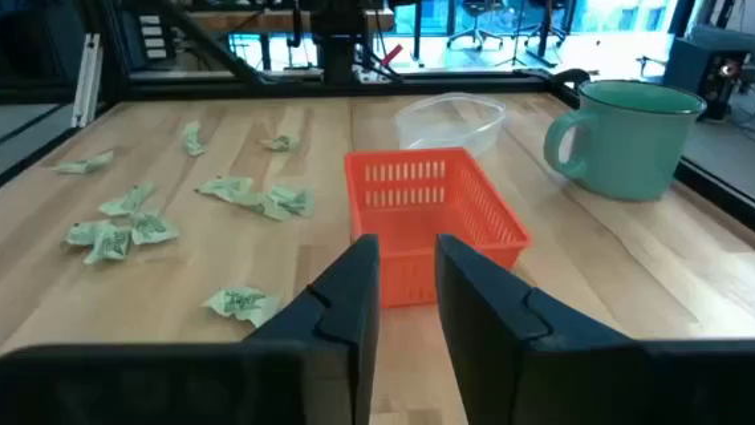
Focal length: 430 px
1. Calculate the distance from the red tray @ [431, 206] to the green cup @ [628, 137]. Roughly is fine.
191 millimeters
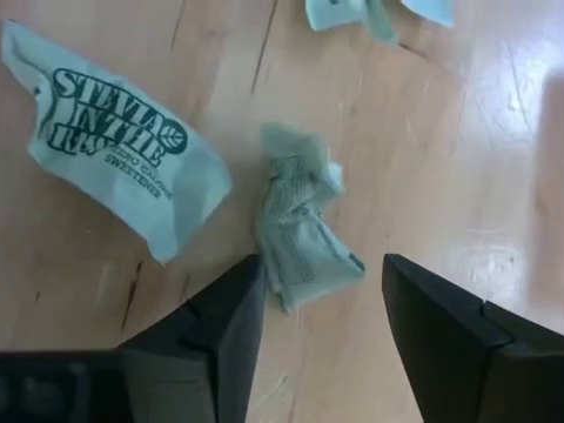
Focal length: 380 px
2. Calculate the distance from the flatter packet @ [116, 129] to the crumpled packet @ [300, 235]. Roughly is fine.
52 millimeters
